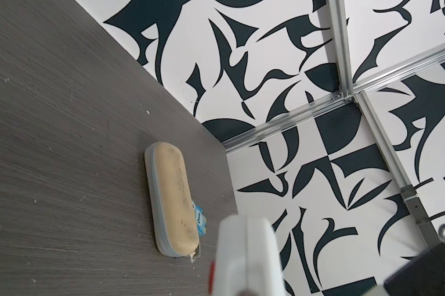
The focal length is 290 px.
Question: Set the gripper width for the beige oblong case at (171,198): how wide is it (inches)? Number only.
Answer: 2.5

Question: Need to know how long the beige oblong case at (171,198) is before moving on. Use inches. Number only.
Answer: 6.9

